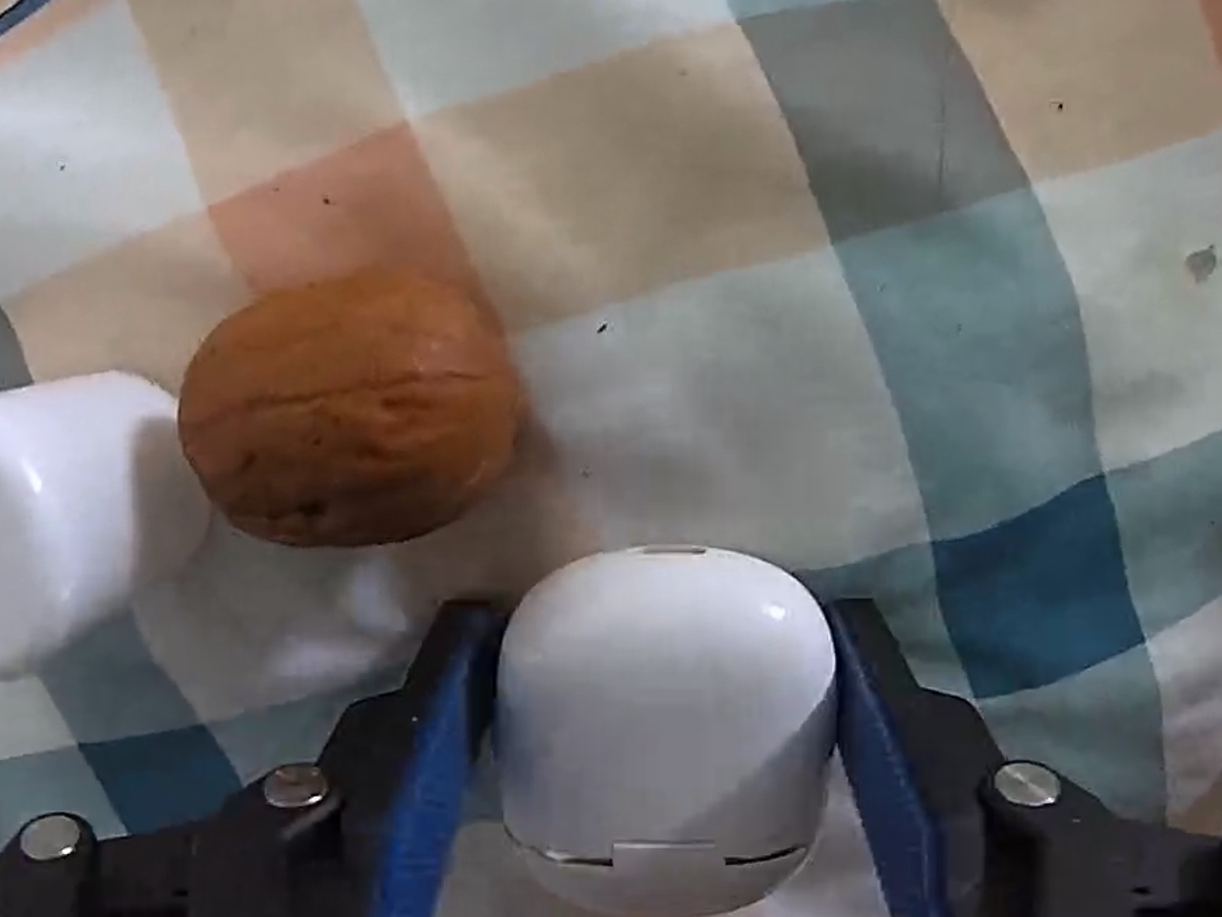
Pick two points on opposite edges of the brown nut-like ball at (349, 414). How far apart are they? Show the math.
Actual size ≈ 3.0 cm
Opposite edges: (320, 282), (379, 543)
Apparent size = sqrt((379 - 320)^2 + (543 - 282)^2) = 268 px
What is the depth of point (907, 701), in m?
0.089
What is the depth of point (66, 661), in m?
0.111
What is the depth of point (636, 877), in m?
0.099
